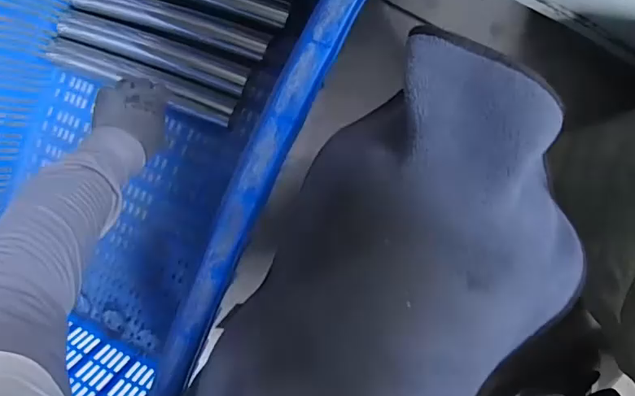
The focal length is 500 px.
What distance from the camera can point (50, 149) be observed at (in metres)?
0.838

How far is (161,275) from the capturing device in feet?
2.582

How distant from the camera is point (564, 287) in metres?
0.263

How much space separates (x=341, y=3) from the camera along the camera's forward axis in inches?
14.30

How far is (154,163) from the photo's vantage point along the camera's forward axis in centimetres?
80.3

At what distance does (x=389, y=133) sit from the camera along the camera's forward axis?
10.57 inches
